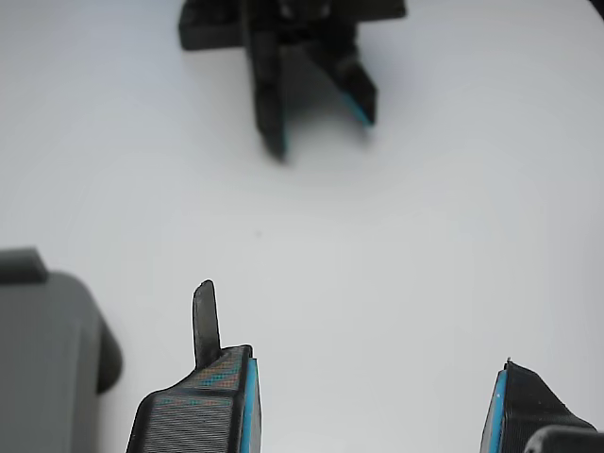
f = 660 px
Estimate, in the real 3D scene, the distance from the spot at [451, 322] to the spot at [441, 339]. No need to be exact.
About 13 millimetres apart.
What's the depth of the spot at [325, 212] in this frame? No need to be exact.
The depth is 402 millimetres.
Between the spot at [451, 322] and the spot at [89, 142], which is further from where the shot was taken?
My answer is the spot at [89, 142].
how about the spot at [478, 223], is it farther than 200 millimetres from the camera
Yep.
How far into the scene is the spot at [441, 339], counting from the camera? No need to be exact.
Its depth is about 347 millimetres.
